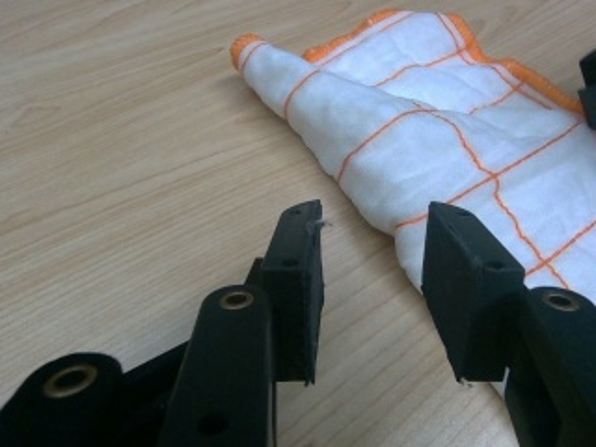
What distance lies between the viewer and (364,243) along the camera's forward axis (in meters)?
0.169

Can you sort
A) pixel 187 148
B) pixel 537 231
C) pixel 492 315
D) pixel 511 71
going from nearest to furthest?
pixel 492 315, pixel 537 231, pixel 187 148, pixel 511 71

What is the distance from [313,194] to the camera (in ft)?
0.598

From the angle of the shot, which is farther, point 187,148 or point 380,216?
point 187,148

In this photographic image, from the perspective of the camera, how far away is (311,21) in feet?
0.842

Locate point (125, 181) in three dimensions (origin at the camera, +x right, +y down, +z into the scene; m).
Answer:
(-0.075, -0.019, 0.185)

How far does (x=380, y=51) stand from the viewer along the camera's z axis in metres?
0.223

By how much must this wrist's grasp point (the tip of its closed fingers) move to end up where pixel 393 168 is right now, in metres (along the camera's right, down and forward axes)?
(0.018, -0.029, 0.049)

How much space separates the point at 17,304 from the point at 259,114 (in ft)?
0.427

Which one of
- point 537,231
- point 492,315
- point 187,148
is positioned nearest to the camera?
point 492,315

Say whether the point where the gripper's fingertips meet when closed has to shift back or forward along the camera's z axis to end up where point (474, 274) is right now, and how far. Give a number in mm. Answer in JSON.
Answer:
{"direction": "back", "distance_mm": 37}

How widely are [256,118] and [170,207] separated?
6.5cm

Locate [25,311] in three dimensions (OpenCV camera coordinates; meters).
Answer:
(-0.097, 0.032, 0.153)

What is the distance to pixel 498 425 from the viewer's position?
13.1 cm

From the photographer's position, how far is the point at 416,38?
226 mm

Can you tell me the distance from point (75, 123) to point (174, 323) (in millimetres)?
117

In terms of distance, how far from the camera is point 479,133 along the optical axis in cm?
17.3

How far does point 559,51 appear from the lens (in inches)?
9.78

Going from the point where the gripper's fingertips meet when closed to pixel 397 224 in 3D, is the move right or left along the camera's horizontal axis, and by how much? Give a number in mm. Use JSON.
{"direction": "right", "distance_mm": 18}

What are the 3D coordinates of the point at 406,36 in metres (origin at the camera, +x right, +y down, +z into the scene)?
(0.063, -0.108, 0.227)

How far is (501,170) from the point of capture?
0.540 ft

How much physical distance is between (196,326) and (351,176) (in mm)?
117

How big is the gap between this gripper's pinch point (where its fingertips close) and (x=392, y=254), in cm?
5.8

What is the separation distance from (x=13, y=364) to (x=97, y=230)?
0.054 meters

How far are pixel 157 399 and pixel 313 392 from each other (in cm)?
8.1

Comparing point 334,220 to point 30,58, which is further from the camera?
point 30,58

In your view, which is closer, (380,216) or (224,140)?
(380,216)
